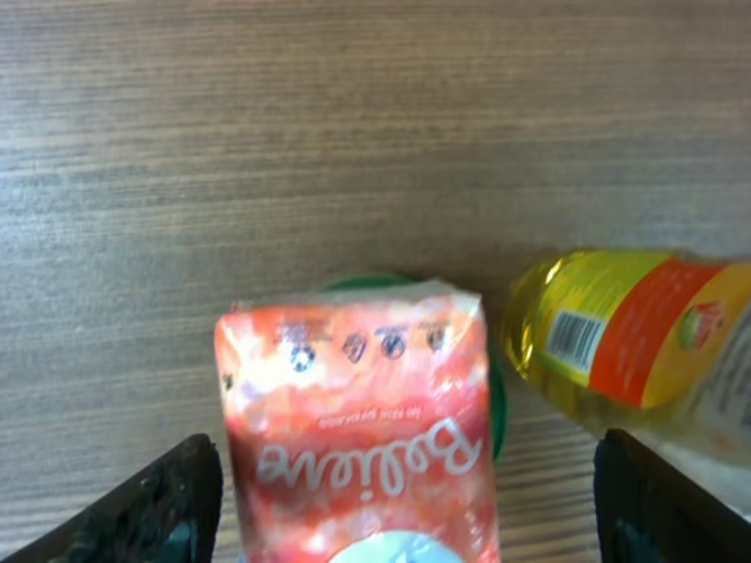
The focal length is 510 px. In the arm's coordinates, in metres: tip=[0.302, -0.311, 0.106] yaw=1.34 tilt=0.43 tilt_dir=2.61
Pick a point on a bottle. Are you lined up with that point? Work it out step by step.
Bottle: pixel (726, 357)
Spot straight below the gripper: (405, 462)
Offset right in the image ≈ 0.064 m
Offset up in the image ≈ 0.019 m
Image right, in the arm's axes = (cos(yaw), sin(yaw)) = (cos(1.34), sin(1.34)) = (0.229, 0.973)
Image up, in the arm's axes = (-sin(yaw), cos(yaw)) = (-0.973, 0.229)
Move = offset right × image right + offset up × image up = 0.064 × (0.229, 0.973) + 0.019 × (-0.973, 0.229) = (-0.004, 0.067) m
Target = tip + move = (0.302, -0.311) + (-0.004, 0.067) = (0.298, -0.244) m
Length of the move = √((-0.004)² + 0.067²) = 0.067 m
Lined up (within 0.02 m)? 0.067 ≥ 0.02, so no
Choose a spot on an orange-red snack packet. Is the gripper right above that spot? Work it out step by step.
Orange-red snack packet: pixel (354, 366)
Spot straight below the gripper: (405, 462)
Offset right in the image ≈ -0.009 m
Offset up in the image ≈ 0.018 m
Image right, in the arm's axes = (cos(yaw), sin(yaw)) = (cos(1.34), sin(1.34)) = (0.229, 0.973)
Image up, in the arm's axes = (-sin(yaw), cos(yaw)) = (-0.973, 0.229)
Move = offset right × image right + offset up × image up = -0.009 × (0.229, 0.973) + 0.018 × (-0.973, 0.229) = (-0.020, -0.005) m
Target = tip + move = (0.302, -0.311) + (-0.020, -0.005) = (0.282, -0.316) m
Length of the move = √((-0.020)² + (-0.005)²) = 0.021 m
Lined up (within 0.02 m)? 0.021 ≥ 0.02, so no
